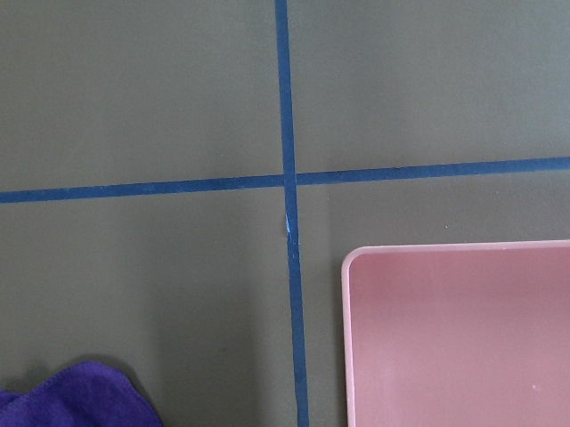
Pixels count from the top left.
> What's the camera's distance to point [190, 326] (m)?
~0.349 meters.
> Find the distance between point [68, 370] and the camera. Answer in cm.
~34.4 centimeters.
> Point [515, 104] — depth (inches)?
~13.5 inches.
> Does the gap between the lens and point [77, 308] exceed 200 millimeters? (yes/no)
Yes.
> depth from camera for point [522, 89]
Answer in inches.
~13.5 inches.
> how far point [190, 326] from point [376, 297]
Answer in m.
~0.158 meters.
